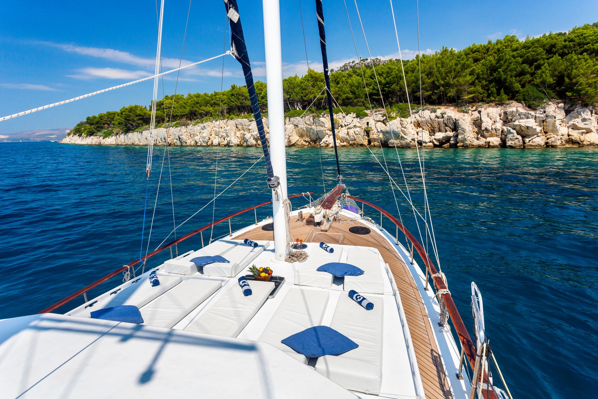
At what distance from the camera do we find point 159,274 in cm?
764

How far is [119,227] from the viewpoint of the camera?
1825cm

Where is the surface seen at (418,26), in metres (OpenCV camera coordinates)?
(2.40, -3.48, 5.53)

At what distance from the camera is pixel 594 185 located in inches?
968

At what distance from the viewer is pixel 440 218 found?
1841 centimetres

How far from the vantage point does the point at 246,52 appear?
608 centimetres

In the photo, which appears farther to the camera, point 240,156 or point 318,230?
point 240,156

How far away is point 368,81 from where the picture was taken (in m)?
66.6

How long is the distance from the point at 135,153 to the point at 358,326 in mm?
81145

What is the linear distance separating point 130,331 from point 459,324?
14.4 feet

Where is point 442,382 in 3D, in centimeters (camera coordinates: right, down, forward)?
(235, 299, 450)

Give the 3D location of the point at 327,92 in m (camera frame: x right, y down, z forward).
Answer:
(1.16, -4.41, 11.36)

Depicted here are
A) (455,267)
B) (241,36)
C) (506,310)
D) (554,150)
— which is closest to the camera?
(241,36)

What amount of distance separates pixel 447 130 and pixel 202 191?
1939 inches

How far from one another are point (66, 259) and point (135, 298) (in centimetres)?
1085

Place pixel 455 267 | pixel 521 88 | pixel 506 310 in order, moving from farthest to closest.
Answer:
pixel 521 88, pixel 455 267, pixel 506 310

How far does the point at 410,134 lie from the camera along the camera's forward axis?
55.6m

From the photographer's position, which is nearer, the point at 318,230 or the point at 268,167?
the point at 268,167

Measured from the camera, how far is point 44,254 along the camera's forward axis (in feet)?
46.9

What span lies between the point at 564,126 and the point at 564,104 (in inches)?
155

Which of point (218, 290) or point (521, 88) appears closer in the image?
point (218, 290)

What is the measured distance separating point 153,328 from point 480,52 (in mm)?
80743

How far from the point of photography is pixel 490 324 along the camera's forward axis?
8.59m
